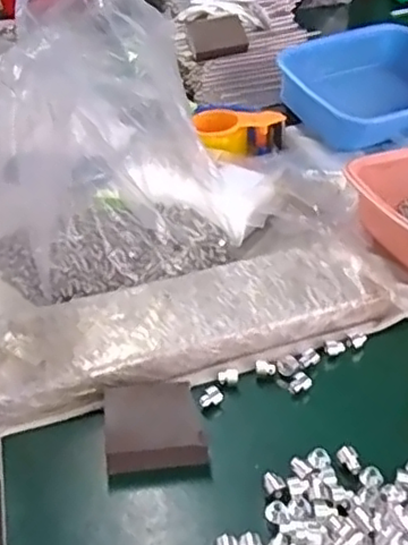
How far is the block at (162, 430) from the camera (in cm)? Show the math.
Opposite edges: (104, 430), (203, 431)
True span ≈ 8.3 cm
Apparent span = √((203 - 104)² + (431 - 430)²) = 99 px
Focal length ≈ 670 px
Depth = focal length · true span / apparent span = 670 · 8.3 / 99 = 56.2 cm
